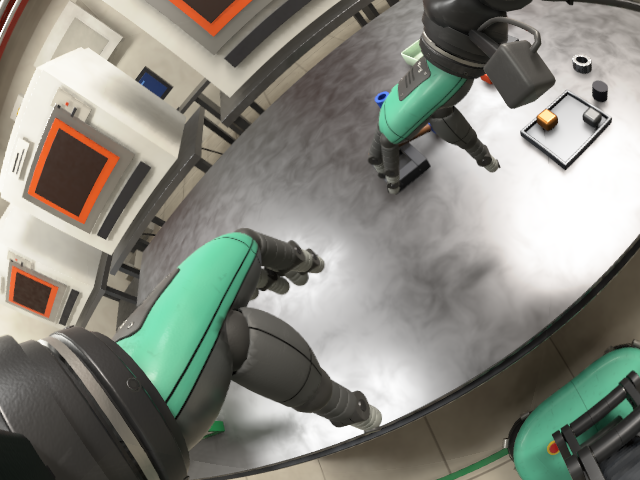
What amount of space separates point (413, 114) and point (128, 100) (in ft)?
6.297

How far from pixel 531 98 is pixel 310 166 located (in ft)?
1.993

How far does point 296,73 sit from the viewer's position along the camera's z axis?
332.3cm

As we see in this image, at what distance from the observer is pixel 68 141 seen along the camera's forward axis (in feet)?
3.845

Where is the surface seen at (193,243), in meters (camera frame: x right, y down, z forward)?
(-0.419, 0.012, 0.923)

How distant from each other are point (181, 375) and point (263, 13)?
159.0 cm

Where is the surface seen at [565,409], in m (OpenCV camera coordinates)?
(0.710, 0.490, 0.547)

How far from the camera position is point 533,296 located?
29.6 cm

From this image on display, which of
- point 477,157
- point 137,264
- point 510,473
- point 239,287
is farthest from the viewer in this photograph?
point 137,264

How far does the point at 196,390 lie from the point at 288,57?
5.096 feet

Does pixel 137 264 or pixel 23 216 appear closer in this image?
pixel 23 216

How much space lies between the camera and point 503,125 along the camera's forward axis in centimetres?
40.9

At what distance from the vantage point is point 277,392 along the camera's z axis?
0.098 metres

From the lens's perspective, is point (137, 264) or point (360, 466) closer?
point (360, 466)

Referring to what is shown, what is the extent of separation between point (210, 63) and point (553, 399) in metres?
1.950

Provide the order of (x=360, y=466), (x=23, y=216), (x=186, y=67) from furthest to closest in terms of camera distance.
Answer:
(x=186, y=67), (x=23, y=216), (x=360, y=466)

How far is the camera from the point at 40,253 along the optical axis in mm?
1648

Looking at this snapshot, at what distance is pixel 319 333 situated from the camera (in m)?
0.475

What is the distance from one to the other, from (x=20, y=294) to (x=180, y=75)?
354.9cm

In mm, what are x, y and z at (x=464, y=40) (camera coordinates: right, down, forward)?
(95, -131, 148)

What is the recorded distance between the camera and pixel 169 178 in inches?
64.09

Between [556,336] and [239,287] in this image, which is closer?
[239,287]

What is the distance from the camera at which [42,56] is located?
7.485 feet
